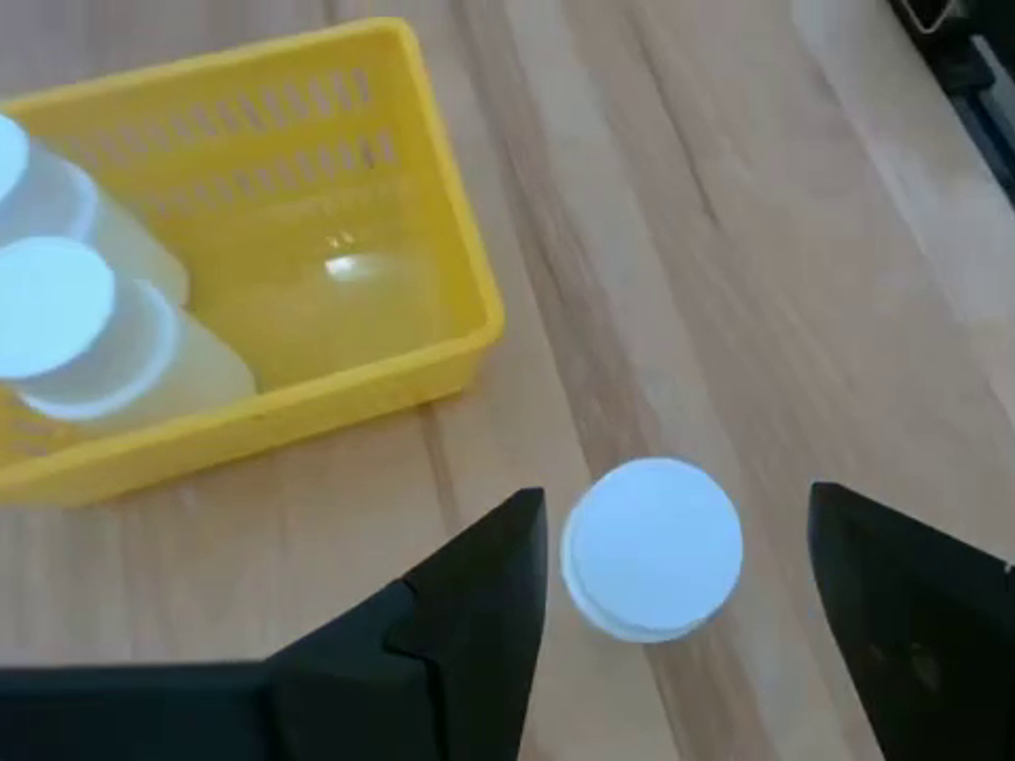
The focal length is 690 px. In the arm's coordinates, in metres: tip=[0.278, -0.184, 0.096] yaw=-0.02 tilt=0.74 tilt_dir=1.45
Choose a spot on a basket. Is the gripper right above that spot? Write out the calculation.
Basket: pixel (248, 235)
Where the gripper would land: (650, 538)
Error right in the picture ~ -0.126 m
Error up in the picture ~ 0.114 m
Picture right, in the arm's axes = (cos(yaw), sin(yaw)) = (cos(-0.02), sin(-0.02)) = (1.000, -0.020)
Picture up, in the arm's axes = (-sin(yaw), cos(yaw)) = (0.020, 1.000)
Move = error right * picture right + error up * picture up = -0.126 * (1.000, -0.020) + 0.114 * (0.020, 1.000) = (-0.124, 0.117) m
Goal = tip + move = (0.278, -0.184) + (-0.124, 0.117) = (0.154, -0.067) m
Distance to move = sqrt((-0.124)**2 + 0.117**2) = 0.170 m
Lined up (within 0.02 m)? 0.170 >= 0.02, so no
